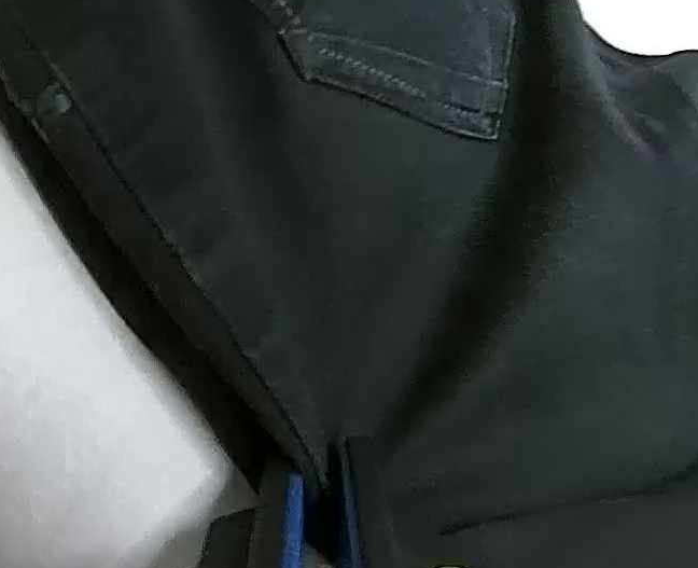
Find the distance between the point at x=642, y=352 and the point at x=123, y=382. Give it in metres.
0.138 metres
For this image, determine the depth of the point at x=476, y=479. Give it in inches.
5.9 inches
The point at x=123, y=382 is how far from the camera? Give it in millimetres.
148 millimetres
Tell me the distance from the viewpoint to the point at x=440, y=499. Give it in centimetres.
14.6 centimetres
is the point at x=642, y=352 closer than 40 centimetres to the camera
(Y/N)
Y
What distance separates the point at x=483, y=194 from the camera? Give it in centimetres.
17.8 centimetres
